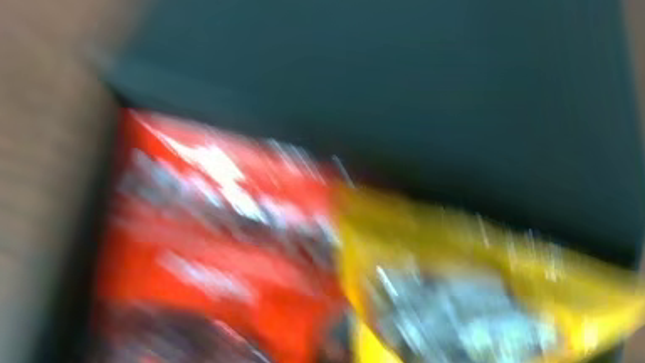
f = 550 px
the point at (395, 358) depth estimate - 186 millimetres
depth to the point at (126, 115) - 211 millimetres
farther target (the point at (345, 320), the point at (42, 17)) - the point at (42, 17)
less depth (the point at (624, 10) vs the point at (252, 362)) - the point at (252, 362)
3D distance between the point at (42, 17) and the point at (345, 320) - 200 millimetres
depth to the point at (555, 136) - 200 millimetres
